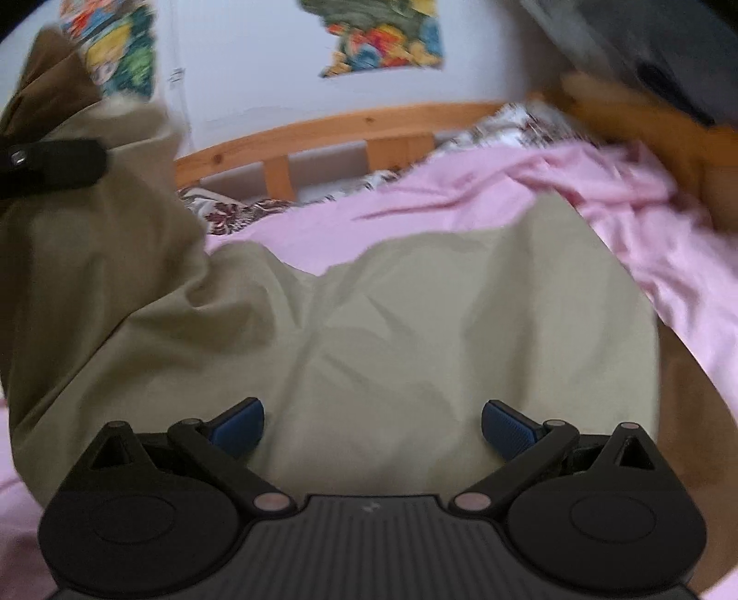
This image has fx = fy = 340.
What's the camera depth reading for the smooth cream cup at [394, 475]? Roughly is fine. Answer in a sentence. The camera can't see the smooth cream cup from here.
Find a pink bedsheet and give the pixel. [646, 222]
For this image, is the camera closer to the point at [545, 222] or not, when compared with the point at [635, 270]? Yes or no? no
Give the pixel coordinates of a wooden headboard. [351, 129]
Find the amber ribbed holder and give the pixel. I can't spot any amber ribbed holder.
